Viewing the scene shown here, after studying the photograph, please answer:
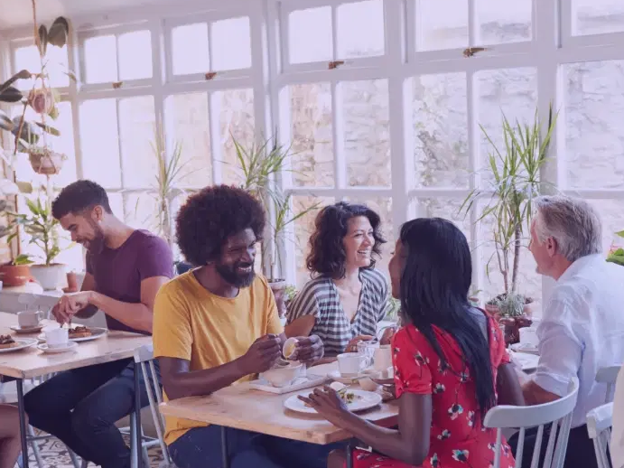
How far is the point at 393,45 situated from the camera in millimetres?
5043

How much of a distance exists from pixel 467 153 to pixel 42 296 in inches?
124

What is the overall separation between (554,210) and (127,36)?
4.09 meters

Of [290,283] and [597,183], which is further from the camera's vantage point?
[290,283]

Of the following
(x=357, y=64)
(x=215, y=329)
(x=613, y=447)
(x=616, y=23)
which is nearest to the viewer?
(x=613, y=447)

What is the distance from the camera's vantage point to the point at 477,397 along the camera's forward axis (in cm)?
264

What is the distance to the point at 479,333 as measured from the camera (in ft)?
8.74

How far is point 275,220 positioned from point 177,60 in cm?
132

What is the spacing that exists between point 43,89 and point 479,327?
16.4 ft

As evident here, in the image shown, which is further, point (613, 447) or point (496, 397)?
point (496, 397)

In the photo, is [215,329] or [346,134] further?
[346,134]

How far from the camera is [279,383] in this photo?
10.6 feet

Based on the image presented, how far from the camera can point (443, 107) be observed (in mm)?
4975

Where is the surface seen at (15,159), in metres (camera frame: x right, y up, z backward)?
(-2.02, 0.51, -7.06)

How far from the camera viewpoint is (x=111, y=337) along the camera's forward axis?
4422 mm

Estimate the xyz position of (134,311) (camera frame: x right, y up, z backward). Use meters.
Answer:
(-0.76, -0.33, -4.37)

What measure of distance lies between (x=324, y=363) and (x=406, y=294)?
1032mm

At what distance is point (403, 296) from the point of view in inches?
107

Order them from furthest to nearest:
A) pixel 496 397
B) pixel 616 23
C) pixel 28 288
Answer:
pixel 28 288 → pixel 616 23 → pixel 496 397

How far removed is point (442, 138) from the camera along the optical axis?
5.00m

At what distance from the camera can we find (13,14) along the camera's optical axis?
720cm

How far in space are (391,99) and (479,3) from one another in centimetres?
67

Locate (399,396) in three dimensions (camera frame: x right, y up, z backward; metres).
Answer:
(0.22, -0.42, -2.58)
